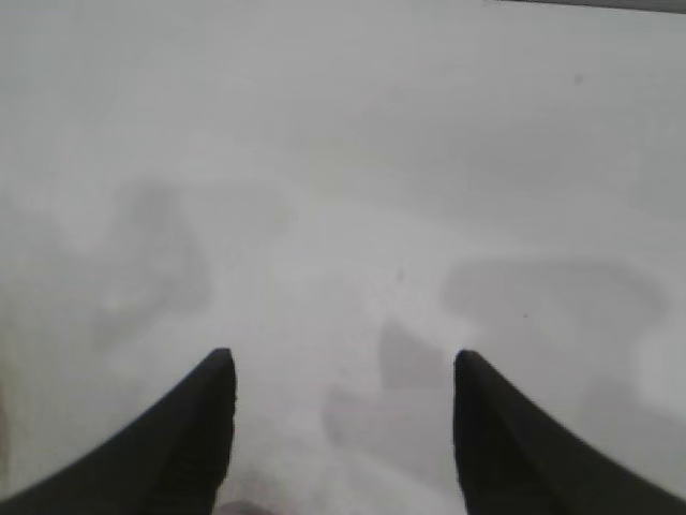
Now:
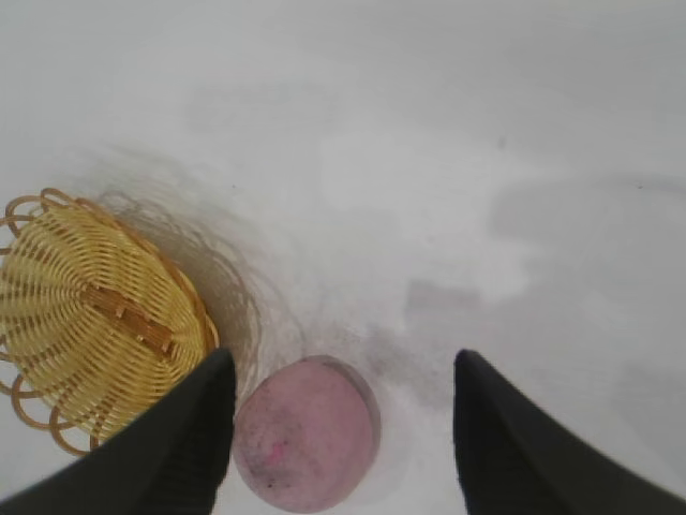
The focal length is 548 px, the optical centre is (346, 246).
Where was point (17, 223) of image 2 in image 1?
out of view
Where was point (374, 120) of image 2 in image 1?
[283, 257]
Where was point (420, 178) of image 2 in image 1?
[328, 311]
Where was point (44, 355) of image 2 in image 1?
out of view
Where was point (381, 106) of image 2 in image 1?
[288, 243]
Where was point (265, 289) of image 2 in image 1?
hidden
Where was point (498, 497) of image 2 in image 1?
on the gripper
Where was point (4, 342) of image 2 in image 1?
out of view
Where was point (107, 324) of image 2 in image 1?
out of view
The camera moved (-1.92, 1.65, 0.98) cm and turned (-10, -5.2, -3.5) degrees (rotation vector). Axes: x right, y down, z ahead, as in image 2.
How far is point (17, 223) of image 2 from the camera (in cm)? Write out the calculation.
In image 1: out of view, so can't triangulate
Depth ≈ 30.8 cm
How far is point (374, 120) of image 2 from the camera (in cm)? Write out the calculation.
In image 1: (283, 257)
Lens distortion: small
With the camera's turn undone = (283, 257) rotated by (10, 5.2, 3.5) degrees = (335, 159)
Parallax in x = 335 - 374 = -39 px
Pixels from centre = 335 - 346 = -11 px
Depth = (focal length * move right - pixels from centre * move ahead) / parallax = (548 * (-1.92) - (-11) * 0.98) / (-39) = (-1052.16 - (-10.78)) / (-39) = -1041.38 / (-39) = 26.7 cm
